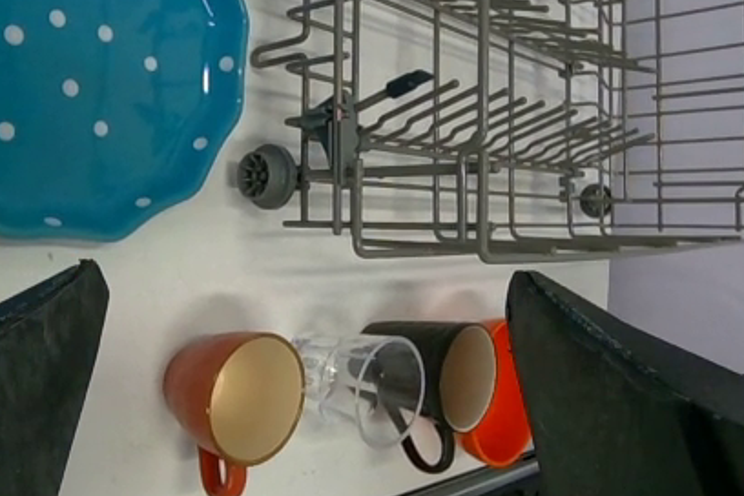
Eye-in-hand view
the mug at x=234, y=387 how wide
Use centimetres. A rough figure will do. Reply in plain English.
=> From the image, the width of the mug at x=234, y=387 is estimated at 7cm.
which one closer to camera, the small orange cup at x=498, y=442 or the mug at x=234, y=387? Reply in plain English.
=> Of the small orange cup at x=498, y=442 and the mug at x=234, y=387, the shallower in depth is the mug.
What's the range from the camera to the small rack wheel at x=267, y=174, in centimetres? A rough figure will do. Reply in plain English.
=> Along the camera's viewing axis, the small rack wheel at x=267, y=174 is 38cm out.
